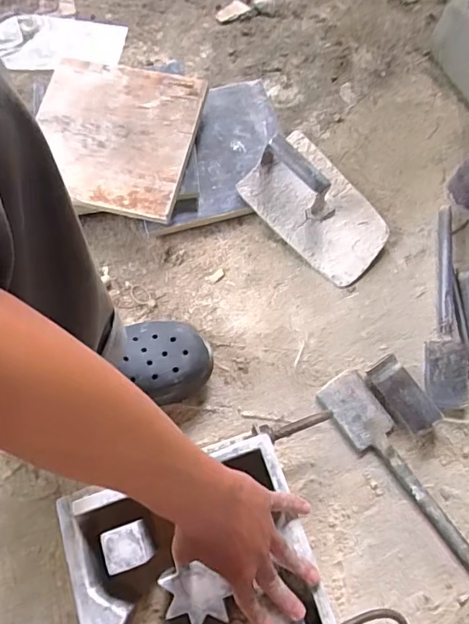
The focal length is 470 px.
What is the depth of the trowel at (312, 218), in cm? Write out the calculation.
Endpoints: (263, 152), (373, 262)
True size ~ 23.1 cm
Apparent size = sqrt((373 - 263)**2 + (262 - 152)**2) = 156 px
Depth = focal length * true size / apparent size = 470 * 23.1 / 156 = 69.6 cm
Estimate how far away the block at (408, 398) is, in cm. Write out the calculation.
Endpoints: (377, 362), (428, 429)
True size ~ 11.3 cm
Apparent size = sqrt((428 - 377)**2 + (429 - 362)**2) = 84 px
Depth = focal length * true size / apparent size = 470 * 11.3 / 84 = 63.2 cm
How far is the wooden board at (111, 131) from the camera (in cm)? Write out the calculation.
Endpoints: (35, 117), (192, 147)
True size ~ 24.3 cm
Apparent size = sqrt((192 - 35)**2 + (147 - 117)**2) = 160 px
Depth = focal length * true size / apparent size = 470 * 24.3 / 160 = 71.4 cm
